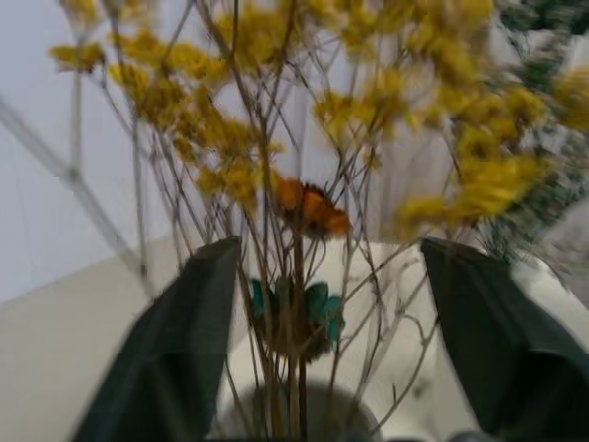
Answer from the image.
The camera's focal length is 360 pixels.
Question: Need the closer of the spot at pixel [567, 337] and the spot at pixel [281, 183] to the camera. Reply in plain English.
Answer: The spot at pixel [567, 337] sits closer.

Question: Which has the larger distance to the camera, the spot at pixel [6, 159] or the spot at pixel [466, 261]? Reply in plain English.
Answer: My answer is the spot at pixel [6, 159].

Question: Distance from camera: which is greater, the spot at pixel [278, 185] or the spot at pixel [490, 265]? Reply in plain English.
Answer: The spot at pixel [278, 185] sits farther back.

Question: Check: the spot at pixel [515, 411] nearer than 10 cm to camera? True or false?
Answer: True.

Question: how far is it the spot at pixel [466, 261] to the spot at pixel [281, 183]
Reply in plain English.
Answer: roughly 7.3 cm

